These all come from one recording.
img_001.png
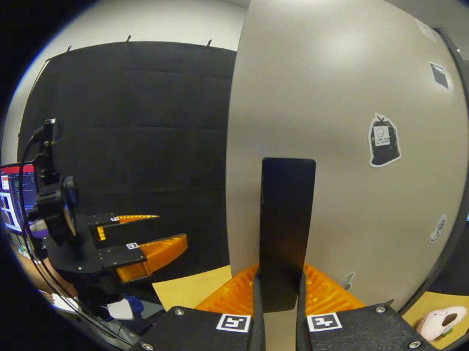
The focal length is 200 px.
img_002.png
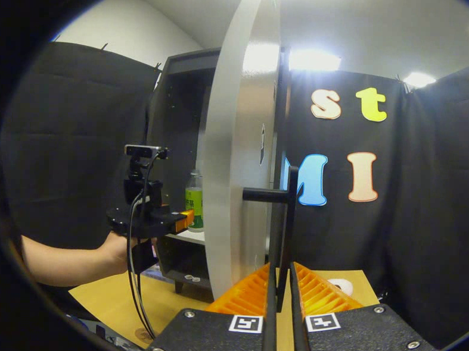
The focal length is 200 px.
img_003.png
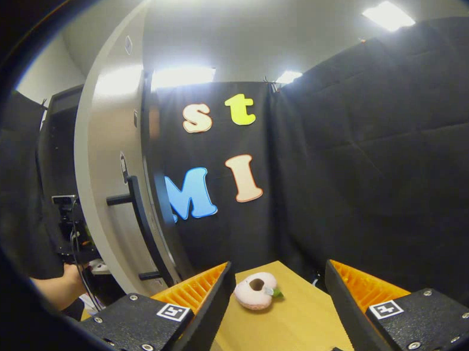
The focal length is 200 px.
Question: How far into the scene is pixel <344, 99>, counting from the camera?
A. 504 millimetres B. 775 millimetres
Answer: B. 775 millimetres

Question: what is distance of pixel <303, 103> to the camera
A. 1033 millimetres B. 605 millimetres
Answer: A. 1033 millimetres

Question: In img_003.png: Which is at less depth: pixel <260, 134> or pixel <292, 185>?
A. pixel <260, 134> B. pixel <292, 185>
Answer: B. pixel <292, 185>

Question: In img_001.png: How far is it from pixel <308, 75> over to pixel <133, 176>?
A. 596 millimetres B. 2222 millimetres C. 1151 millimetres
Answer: A. 596 millimetres

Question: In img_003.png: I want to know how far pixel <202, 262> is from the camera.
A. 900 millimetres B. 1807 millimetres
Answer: A. 900 millimetres

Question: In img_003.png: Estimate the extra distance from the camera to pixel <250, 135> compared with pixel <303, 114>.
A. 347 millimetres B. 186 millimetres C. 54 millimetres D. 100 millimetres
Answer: B. 186 millimetres

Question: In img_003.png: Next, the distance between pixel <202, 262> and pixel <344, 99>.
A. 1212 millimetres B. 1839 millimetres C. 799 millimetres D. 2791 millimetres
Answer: A. 1212 millimetres

